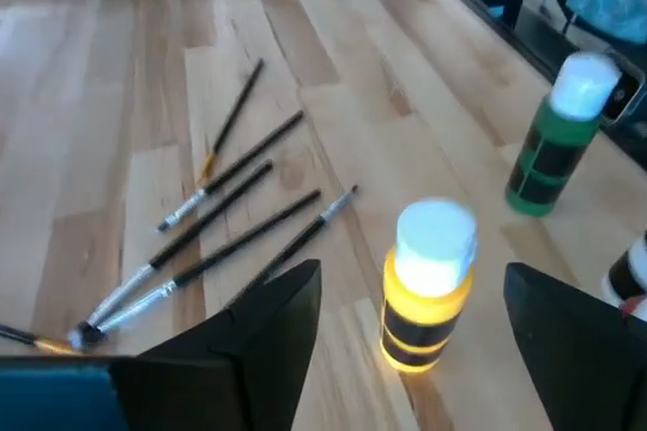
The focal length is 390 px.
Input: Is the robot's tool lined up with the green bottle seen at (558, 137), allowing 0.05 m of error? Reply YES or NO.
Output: NO.
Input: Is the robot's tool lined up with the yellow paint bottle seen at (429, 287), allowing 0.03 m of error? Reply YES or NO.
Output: YES.
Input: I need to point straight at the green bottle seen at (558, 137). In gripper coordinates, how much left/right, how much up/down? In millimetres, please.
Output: Right: 85 mm, up: 26 mm.
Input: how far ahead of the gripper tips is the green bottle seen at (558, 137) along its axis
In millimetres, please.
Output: Around 115 mm.
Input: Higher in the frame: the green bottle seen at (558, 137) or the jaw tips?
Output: The green bottle seen at (558, 137).
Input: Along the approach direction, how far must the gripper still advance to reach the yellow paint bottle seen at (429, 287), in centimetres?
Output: Around 1.9 cm.
